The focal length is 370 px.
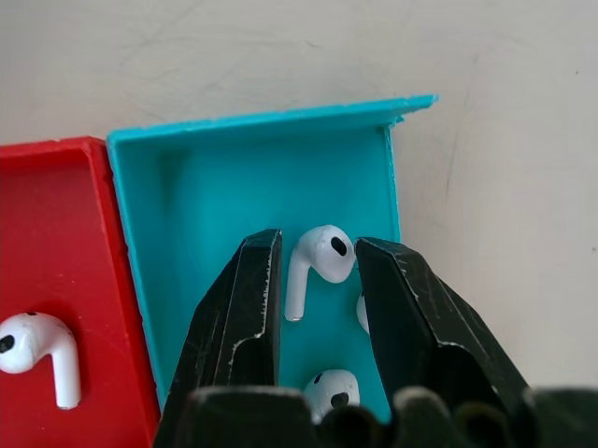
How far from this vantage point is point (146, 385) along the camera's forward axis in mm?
92

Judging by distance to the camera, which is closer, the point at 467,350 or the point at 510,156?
the point at 467,350

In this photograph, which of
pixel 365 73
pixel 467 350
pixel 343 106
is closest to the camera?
pixel 467 350

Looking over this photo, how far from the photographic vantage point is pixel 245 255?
0.258 ft

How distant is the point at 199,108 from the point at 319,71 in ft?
0.123

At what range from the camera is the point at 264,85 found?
10.9 centimetres

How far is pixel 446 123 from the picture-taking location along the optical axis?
0.396 feet

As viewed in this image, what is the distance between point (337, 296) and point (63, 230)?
8.4 centimetres

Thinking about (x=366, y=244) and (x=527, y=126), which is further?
(x=527, y=126)

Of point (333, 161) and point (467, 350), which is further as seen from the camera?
point (333, 161)

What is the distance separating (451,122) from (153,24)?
0.313ft

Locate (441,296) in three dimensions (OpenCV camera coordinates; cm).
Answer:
(2.7, 1.4, 6.9)

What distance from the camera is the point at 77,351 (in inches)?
4.26

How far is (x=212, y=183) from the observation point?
10.8 centimetres

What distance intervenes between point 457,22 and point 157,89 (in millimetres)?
95

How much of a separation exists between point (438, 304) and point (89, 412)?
0.354 feet

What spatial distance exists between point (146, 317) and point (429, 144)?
9.9 cm

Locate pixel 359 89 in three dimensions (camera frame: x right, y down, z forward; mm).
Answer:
(20, -41, 114)

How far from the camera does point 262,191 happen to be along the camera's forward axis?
0.366 feet

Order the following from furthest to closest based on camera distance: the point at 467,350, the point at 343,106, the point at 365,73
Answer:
the point at 365,73 > the point at 343,106 > the point at 467,350

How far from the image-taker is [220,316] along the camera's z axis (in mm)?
64

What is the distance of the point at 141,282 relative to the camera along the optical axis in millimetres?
86

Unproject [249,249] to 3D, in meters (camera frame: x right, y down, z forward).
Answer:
(-0.010, 0.006, 0.081)
